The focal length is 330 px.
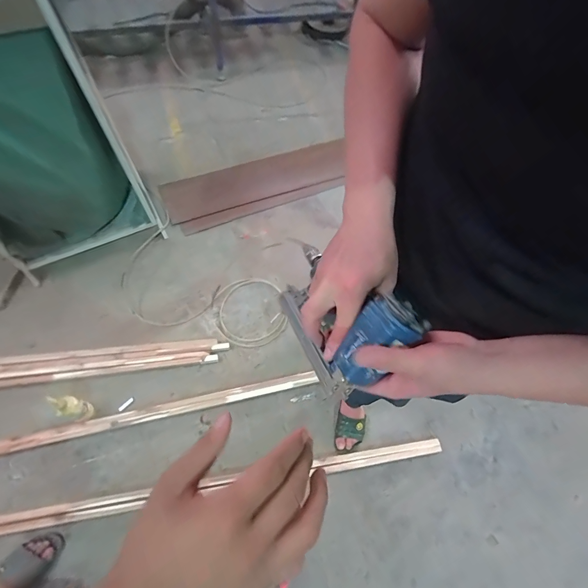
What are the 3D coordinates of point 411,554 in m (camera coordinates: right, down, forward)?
(0.374, 0.825, 1.046)

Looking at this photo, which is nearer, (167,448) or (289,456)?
(289,456)

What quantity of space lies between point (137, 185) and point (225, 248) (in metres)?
0.458

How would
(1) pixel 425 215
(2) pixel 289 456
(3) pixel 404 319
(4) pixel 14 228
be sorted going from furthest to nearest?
(4) pixel 14 228, (1) pixel 425 215, (3) pixel 404 319, (2) pixel 289 456

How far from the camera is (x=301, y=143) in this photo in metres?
2.033

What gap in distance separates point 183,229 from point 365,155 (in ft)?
4.428

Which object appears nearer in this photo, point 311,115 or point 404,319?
point 404,319

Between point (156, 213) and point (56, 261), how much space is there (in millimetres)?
452

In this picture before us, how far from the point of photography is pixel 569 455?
1199 millimetres

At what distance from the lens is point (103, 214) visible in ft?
4.607

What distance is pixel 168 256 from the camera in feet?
4.933

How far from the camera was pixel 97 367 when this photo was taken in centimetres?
125.3

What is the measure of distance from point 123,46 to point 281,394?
2481mm

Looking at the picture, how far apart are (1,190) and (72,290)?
41.7 centimetres

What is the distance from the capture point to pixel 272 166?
1827 millimetres

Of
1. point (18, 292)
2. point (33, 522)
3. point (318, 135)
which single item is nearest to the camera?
point (33, 522)

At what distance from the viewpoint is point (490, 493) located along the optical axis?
3.702ft

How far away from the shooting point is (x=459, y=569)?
1.045 meters

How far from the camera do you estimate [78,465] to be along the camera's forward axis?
1098 mm

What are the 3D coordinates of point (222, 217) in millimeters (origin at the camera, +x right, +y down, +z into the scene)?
(-352, -378, 1624)

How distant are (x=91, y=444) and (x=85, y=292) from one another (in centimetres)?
59.6

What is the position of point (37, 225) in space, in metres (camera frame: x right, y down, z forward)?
(-1.002, -0.266, 1.287)

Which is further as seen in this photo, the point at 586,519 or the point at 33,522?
the point at 586,519
